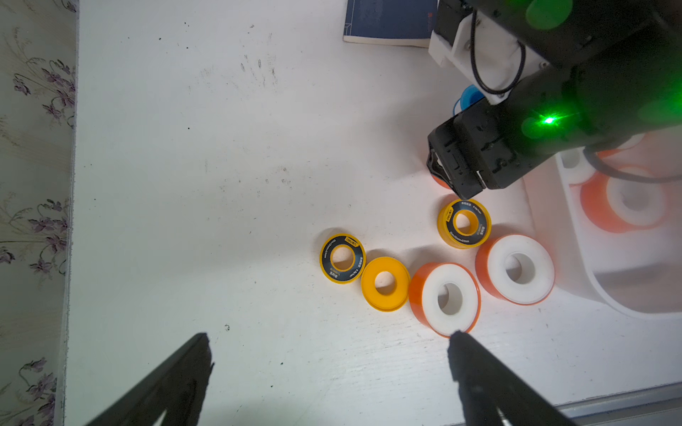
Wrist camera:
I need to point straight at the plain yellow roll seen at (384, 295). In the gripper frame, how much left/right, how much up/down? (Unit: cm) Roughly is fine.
It's 5 cm to the right and 11 cm down.
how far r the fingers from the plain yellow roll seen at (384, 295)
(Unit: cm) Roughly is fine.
It's 19 cm.
